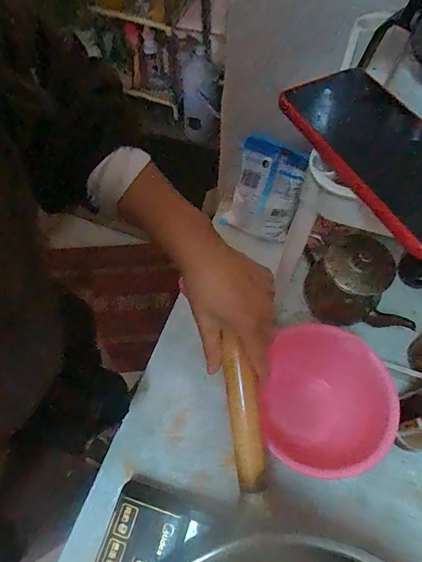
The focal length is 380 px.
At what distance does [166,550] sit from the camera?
367mm

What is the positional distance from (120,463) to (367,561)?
27.7 centimetres

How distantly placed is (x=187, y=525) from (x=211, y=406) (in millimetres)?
138

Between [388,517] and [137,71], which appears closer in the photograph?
[388,517]

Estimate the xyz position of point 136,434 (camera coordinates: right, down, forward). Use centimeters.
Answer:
(-9.2, 18.8, 46.6)

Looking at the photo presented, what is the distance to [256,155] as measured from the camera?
1.666 ft

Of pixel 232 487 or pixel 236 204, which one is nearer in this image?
pixel 232 487

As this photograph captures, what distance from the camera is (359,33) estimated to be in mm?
336

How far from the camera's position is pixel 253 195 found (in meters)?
0.54

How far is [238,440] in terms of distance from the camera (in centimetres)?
32.7

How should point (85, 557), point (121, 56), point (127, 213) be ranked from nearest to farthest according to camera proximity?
point (127, 213)
point (85, 557)
point (121, 56)

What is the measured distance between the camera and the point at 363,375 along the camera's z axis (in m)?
0.42

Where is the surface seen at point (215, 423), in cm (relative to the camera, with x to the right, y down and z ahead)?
(0.5, 17.8, 47.7)

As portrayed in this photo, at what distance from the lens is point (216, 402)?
1.596 feet

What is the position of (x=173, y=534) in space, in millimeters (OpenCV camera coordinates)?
(-37, 249, 373)

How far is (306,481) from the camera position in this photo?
44.0 cm

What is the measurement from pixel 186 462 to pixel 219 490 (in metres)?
0.05

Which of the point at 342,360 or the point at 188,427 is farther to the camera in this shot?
the point at 188,427

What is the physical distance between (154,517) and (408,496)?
290mm

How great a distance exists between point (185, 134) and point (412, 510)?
1.812ft

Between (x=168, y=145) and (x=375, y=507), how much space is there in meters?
0.55

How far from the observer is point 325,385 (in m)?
0.44

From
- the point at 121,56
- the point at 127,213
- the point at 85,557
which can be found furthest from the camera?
the point at 121,56
